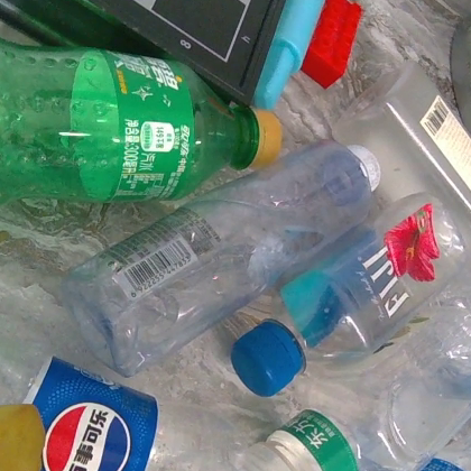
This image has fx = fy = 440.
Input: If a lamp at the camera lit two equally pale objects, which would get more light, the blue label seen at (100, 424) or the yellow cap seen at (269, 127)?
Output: the blue label
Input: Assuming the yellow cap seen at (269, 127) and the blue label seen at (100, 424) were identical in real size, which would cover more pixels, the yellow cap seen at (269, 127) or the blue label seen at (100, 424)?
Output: the blue label
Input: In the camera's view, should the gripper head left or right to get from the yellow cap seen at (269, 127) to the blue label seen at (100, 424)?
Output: left
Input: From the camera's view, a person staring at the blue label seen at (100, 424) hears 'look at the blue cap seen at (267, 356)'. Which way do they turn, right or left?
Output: right
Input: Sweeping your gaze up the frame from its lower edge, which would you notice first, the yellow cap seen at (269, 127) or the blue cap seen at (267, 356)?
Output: the blue cap
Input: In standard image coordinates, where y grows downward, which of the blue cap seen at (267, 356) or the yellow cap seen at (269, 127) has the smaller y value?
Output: the yellow cap
